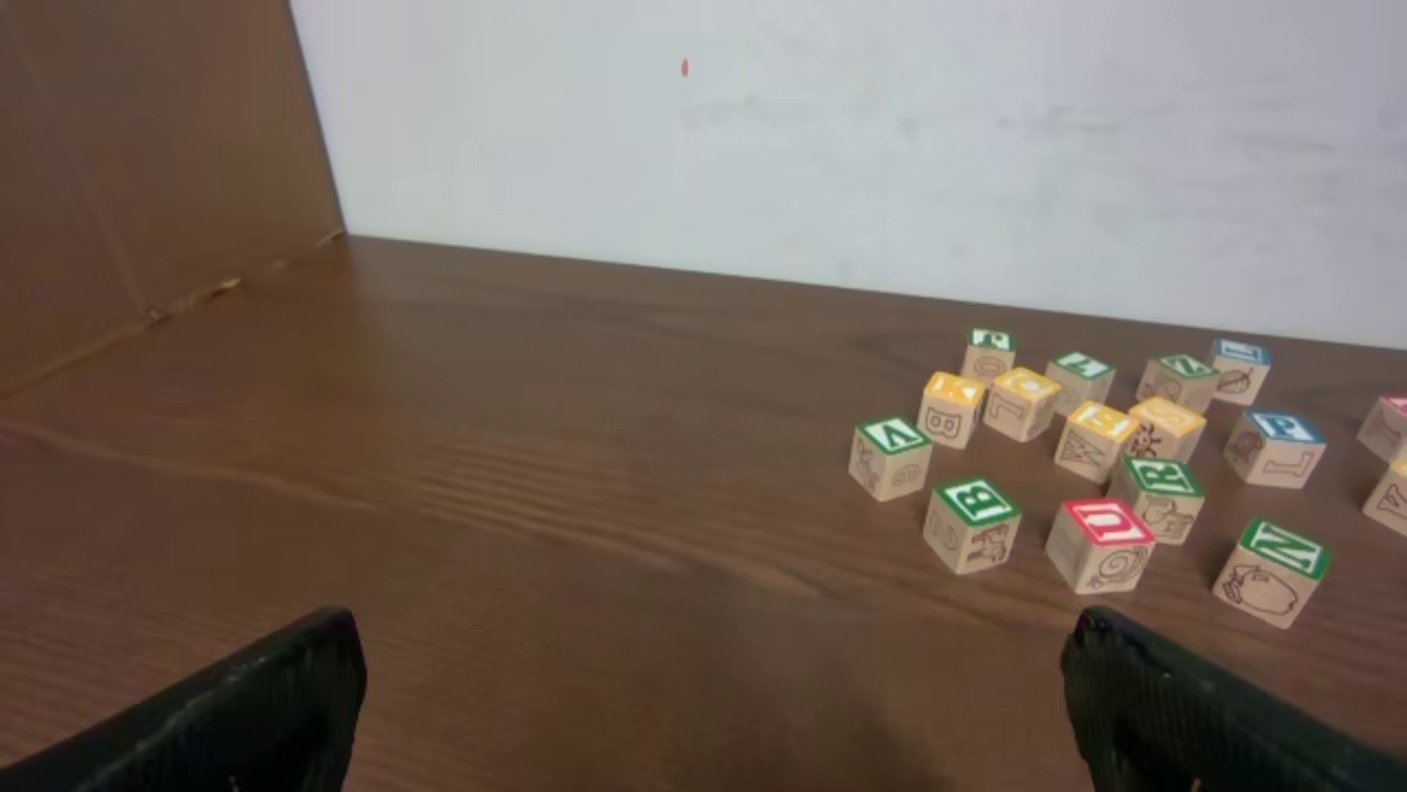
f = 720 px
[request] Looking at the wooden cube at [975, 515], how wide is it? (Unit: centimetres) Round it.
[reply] 4 centimeters
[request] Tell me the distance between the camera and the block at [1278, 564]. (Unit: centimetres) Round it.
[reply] 30 centimeters
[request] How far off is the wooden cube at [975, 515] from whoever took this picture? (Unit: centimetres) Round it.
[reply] 32 centimeters
